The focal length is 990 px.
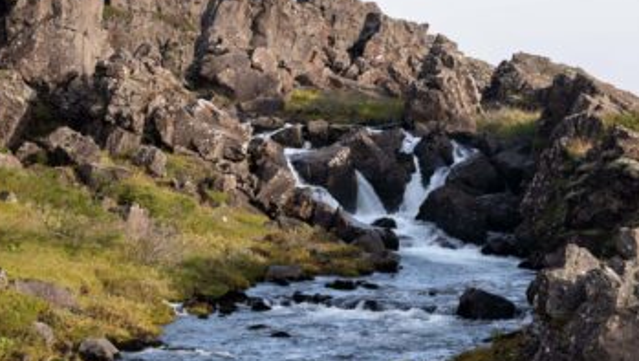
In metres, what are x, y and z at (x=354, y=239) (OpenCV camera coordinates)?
(2.68, 4.52, 76.99)

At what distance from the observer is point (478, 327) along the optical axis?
49756 mm

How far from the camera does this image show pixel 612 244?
196 feet

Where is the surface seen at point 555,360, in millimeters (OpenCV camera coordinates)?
(7543, 5732, 32104)

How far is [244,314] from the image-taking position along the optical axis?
53.1 meters

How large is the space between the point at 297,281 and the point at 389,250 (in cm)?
1584

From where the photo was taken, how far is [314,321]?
51412 mm

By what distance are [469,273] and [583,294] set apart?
3471 centimetres

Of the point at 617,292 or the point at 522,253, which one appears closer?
the point at 617,292

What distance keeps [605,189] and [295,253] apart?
22039mm

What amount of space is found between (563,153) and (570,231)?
37.5 ft

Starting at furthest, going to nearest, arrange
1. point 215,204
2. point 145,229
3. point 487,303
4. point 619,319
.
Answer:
1. point 215,204
2. point 145,229
3. point 487,303
4. point 619,319

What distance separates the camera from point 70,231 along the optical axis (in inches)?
2363

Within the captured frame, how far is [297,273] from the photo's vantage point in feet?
210

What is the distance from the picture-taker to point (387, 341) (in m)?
46.6

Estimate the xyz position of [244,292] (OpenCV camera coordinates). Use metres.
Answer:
(-4.44, 6.59, 58.73)

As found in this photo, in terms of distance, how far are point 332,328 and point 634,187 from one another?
2838cm

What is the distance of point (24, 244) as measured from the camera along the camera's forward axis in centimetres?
5558

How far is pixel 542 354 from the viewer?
32.8 meters

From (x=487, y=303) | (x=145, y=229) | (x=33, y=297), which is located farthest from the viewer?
(x=145, y=229)

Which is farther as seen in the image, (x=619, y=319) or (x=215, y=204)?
(x=215, y=204)

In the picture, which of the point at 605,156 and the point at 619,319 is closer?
the point at 619,319

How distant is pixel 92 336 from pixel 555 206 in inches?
1696
